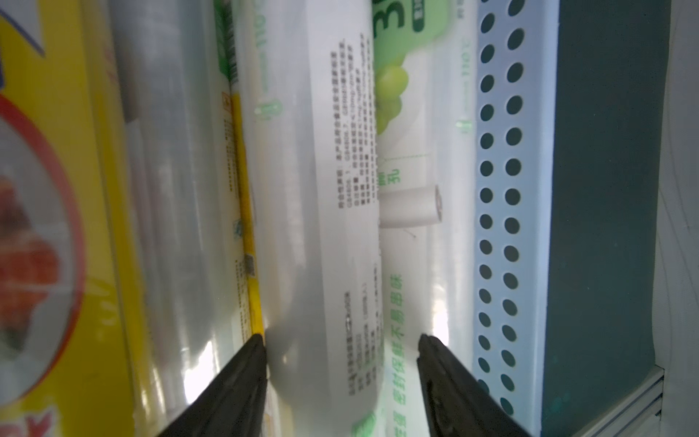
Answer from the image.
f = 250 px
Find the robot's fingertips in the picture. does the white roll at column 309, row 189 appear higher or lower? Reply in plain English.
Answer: In the picture, the white roll at column 309, row 189 appears higher than the robot's fingertips.
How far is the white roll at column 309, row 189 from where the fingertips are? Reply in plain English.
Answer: The fingertips are 62 mm from the white roll at column 309, row 189.
